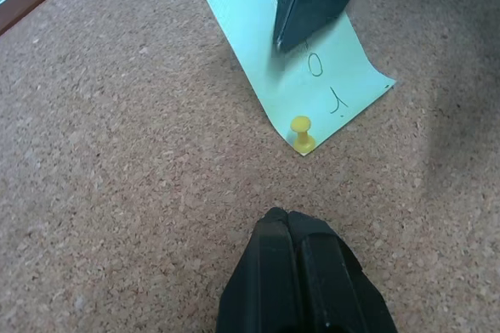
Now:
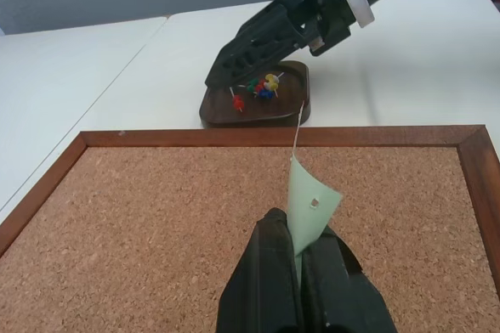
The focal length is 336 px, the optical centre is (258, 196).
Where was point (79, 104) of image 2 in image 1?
out of view
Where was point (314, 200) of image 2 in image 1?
moved
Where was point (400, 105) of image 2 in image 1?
out of view
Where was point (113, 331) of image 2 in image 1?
[204, 21]
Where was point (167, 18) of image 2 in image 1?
out of view
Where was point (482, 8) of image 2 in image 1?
out of view
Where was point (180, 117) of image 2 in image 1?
out of view
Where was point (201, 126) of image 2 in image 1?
out of view
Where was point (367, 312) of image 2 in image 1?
on the gripper
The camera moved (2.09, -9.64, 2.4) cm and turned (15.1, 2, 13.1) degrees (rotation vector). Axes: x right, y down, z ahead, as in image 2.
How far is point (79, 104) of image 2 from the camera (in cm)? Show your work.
Match in image 1: out of view, so can't triangulate
Depth by eye ~ 34.7 cm
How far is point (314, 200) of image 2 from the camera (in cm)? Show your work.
Match in image 1: it moved, so can't triangulate
Depth by eye ~ 8.4 cm
